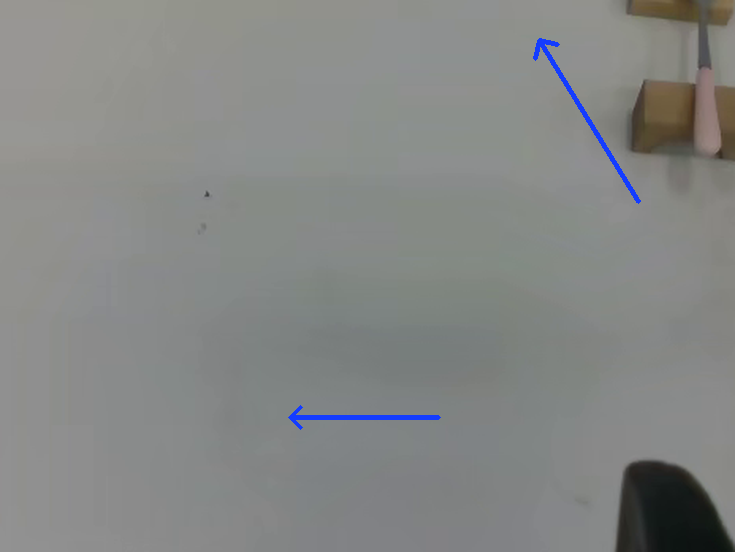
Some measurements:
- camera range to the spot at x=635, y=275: 20.5 inches
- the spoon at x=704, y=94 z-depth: 21.0 inches
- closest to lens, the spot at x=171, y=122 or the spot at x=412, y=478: the spot at x=412, y=478
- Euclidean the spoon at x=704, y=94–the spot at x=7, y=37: 16.3 inches
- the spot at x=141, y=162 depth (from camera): 22.2 inches
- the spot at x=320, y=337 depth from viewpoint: 20.0 inches
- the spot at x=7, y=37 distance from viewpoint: 24.1 inches
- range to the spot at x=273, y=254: 21.0 inches
